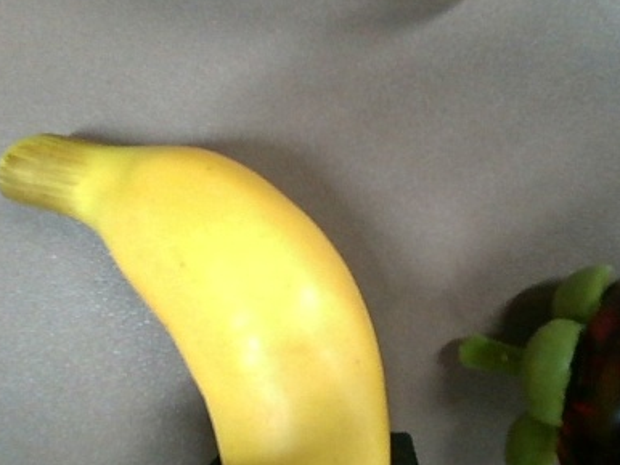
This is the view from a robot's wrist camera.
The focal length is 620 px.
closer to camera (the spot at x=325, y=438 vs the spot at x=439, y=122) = the spot at x=325, y=438
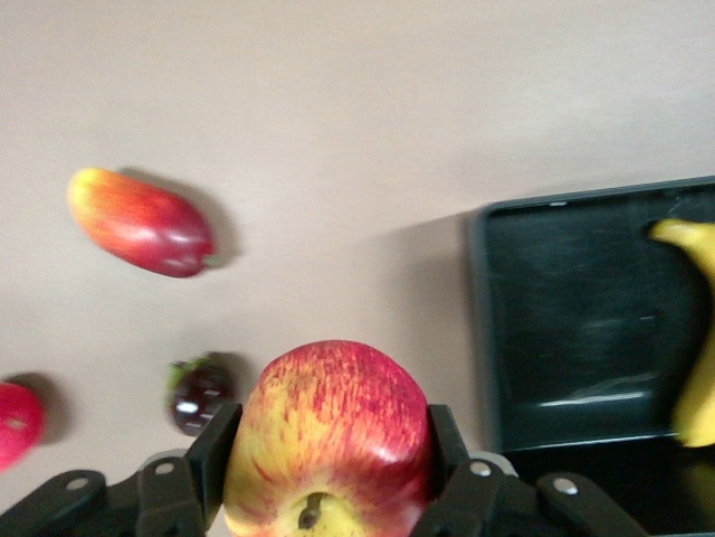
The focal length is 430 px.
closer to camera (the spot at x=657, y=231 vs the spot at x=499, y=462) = the spot at x=499, y=462
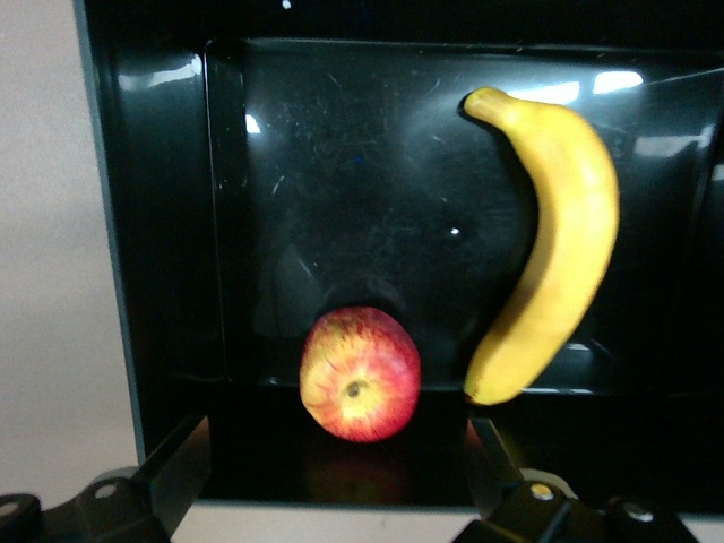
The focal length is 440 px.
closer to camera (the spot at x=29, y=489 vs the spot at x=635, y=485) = the spot at x=635, y=485
